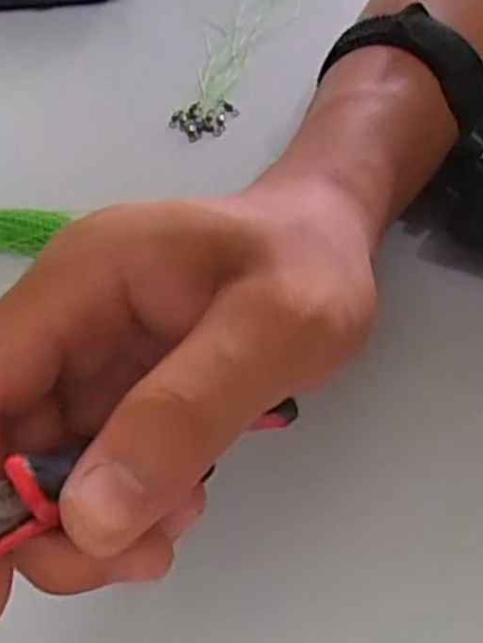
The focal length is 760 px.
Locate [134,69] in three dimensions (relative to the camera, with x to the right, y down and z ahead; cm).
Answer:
(-7.3, -17.2, 50.5)

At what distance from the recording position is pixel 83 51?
0.48 metres

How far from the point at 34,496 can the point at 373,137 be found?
0.15m

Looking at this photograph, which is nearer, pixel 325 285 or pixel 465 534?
pixel 325 285

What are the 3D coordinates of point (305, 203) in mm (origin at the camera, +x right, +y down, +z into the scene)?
(17, -33, 207)

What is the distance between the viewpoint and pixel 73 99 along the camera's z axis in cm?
51.3

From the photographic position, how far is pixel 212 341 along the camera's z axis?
161 mm

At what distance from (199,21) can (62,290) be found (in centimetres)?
37.4

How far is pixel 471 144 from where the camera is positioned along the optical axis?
0.28 metres

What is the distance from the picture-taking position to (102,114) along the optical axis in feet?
1.74

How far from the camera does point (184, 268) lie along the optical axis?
0.18 m

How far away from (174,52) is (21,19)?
10.3 centimetres

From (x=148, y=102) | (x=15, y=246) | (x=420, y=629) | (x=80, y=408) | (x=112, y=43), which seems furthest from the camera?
(x=148, y=102)

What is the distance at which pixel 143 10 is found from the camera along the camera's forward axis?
484 mm

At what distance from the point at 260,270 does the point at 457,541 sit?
5.42 inches

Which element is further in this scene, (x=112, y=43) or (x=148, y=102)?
(x=148, y=102)

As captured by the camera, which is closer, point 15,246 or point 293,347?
point 293,347

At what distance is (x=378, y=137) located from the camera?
0.795 ft

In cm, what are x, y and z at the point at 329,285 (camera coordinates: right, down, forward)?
(2.1, -0.9, 17.9)

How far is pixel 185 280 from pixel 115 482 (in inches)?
2.02

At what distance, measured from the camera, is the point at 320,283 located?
0.583ft

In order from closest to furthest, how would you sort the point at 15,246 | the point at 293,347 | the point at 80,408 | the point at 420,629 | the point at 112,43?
1. the point at 293,347
2. the point at 80,408
3. the point at 420,629
4. the point at 15,246
5. the point at 112,43

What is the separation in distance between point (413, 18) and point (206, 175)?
0.13 metres
